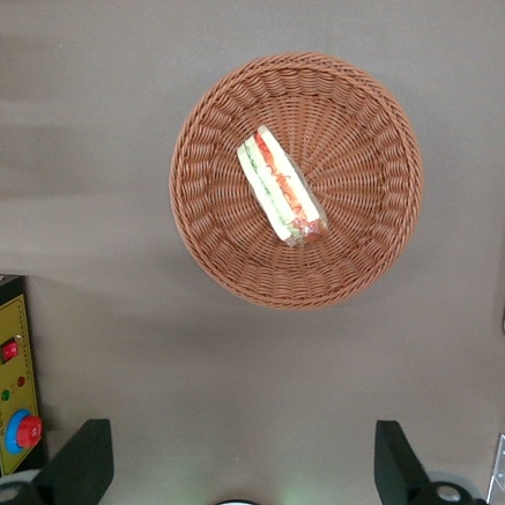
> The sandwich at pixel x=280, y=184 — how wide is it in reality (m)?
Around 0.053 metres, I'd say.
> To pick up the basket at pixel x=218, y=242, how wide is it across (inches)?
Maybe 11.5 inches.
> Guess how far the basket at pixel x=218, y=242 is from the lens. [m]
Estimated at 0.571 metres.
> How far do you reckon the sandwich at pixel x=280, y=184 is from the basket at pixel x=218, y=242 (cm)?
I get 13.2 centimetres.
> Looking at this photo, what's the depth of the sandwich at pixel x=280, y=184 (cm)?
Maybe 47.9 centimetres.
